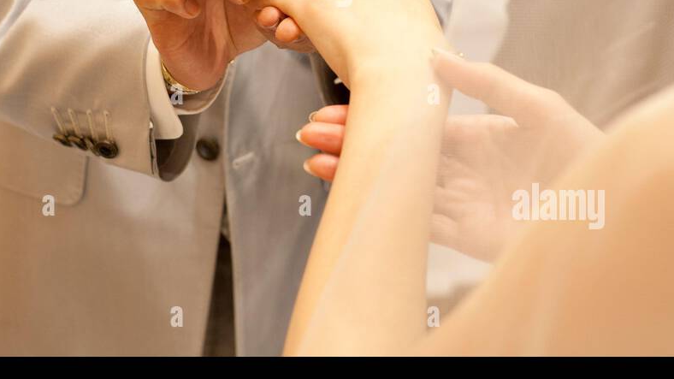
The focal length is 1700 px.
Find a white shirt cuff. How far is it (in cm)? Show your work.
Location: (164, 102)
Opposite edges: (145, 52), (182, 136)
Size in pixels = sqrt((182 - 145)**2 + (136 - 52)**2) = 92 px
True size ~ 6.1 cm
Distance from the camera = focal length * true size / size in pixels = 1700 * 6.1 / 92 = 112.7 cm
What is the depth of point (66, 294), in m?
1.243
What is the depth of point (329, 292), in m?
0.827
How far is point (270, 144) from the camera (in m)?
1.227
